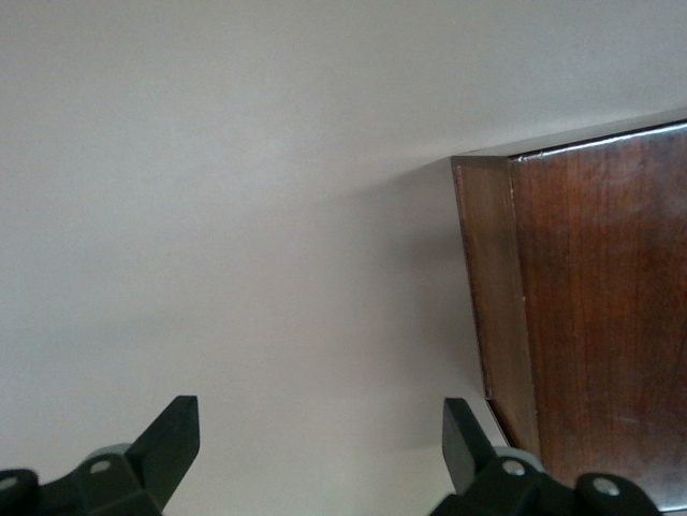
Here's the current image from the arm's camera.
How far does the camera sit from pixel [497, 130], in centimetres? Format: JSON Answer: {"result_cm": 50.2}
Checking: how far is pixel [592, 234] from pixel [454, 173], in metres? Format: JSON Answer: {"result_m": 0.214}
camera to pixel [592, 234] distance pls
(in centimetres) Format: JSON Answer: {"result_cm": 32.0}
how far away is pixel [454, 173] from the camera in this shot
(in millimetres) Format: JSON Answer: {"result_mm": 507}
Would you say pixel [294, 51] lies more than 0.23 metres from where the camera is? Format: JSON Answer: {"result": true}
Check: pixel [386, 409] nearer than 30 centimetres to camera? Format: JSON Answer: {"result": false}
